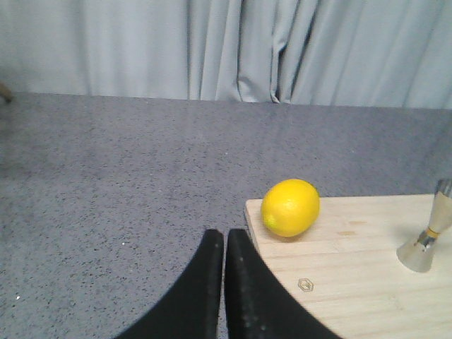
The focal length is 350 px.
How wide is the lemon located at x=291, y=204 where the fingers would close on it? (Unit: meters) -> about 0.079 m
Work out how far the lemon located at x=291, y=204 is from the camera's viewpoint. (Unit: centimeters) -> about 40.8 cm
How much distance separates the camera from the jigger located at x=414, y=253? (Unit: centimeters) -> about 42.1 cm
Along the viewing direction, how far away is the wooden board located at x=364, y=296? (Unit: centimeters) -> about 38.7 cm
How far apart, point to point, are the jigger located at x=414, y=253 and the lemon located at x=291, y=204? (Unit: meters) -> about 0.162 m
